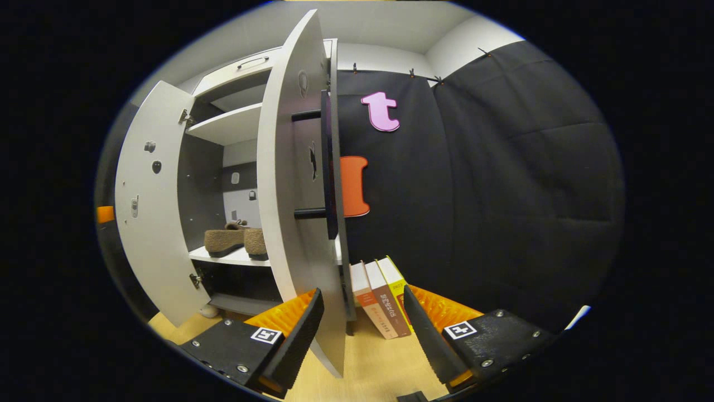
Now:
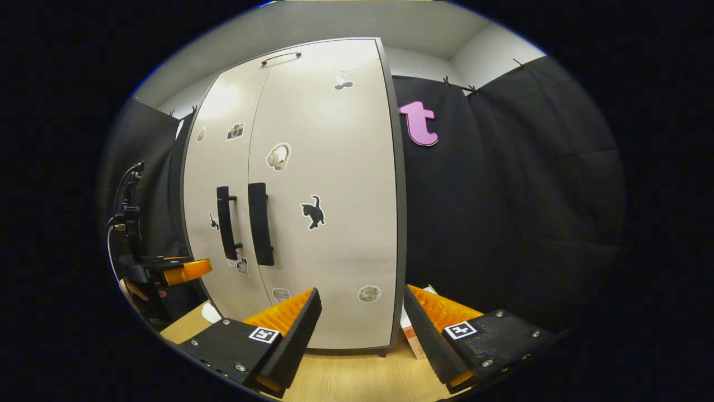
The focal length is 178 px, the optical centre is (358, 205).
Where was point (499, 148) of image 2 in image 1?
[462, 131]
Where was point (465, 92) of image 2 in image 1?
[430, 83]
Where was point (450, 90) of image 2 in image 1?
[415, 81]
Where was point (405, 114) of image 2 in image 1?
[367, 104]
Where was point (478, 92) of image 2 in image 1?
[444, 81]
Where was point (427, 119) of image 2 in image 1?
[389, 108]
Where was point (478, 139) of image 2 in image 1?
[441, 124]
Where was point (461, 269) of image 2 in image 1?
[431, 252]
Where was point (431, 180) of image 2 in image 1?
[392, 163]
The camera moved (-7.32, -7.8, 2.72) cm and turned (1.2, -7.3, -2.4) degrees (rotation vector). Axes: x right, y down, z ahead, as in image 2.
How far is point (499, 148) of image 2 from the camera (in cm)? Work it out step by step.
Match in image 1: (462, 131)
Lens distortion: too large to triangulate
Depth ≈ 73.4 cm
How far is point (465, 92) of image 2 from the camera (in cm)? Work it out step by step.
Match in image 1: (430, 83)
Lens distortion: too large to triangulate
Depth ≈ 86.4 cm
